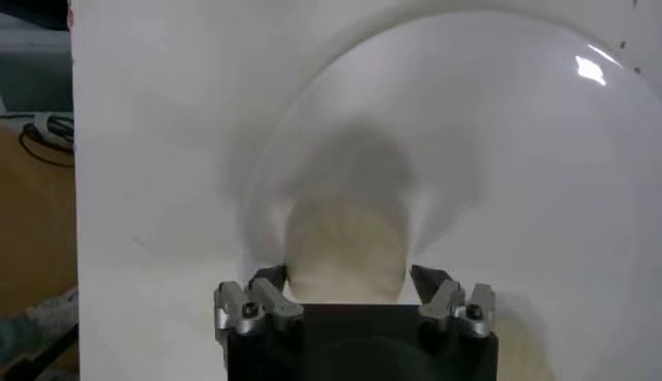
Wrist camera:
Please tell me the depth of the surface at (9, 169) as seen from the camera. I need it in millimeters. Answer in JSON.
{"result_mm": 836}
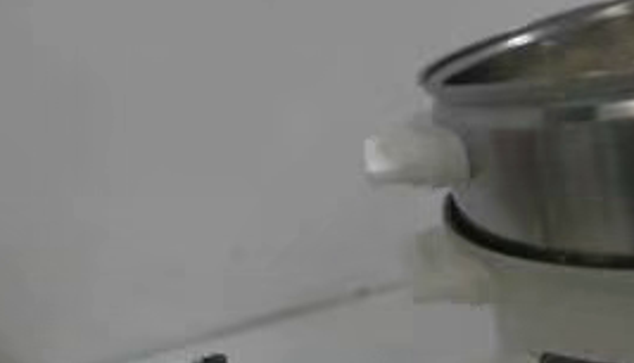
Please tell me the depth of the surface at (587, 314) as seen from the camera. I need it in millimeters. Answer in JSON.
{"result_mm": 308}
